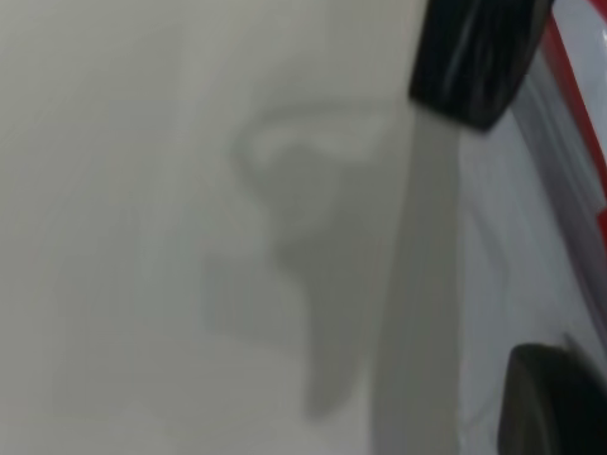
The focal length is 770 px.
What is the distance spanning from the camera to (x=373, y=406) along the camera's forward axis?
28.3cm

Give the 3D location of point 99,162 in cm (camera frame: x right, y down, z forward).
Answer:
(-8.6, -2.8, 32.5)

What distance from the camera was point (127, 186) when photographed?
0.320 meters

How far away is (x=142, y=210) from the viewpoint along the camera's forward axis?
1.034 ft

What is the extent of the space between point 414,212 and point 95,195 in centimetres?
13.1

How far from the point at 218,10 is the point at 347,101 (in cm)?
7.7

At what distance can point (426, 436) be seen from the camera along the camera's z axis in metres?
0.279

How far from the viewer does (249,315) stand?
29.7 cm

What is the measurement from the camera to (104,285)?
302mm

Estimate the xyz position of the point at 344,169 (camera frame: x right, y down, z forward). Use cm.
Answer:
(1.7, -2.4, 32.2)

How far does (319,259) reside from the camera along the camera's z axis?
30.6 centimetres

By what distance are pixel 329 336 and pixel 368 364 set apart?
0.018 metres

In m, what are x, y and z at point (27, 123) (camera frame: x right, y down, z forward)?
(-0.119, -0.045, 0.333)

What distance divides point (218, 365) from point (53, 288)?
7.2cm

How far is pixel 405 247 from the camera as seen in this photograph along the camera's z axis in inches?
12.13

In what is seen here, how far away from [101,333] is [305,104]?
0.129 m

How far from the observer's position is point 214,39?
351 millimetres

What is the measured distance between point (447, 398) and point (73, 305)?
0.477 feet
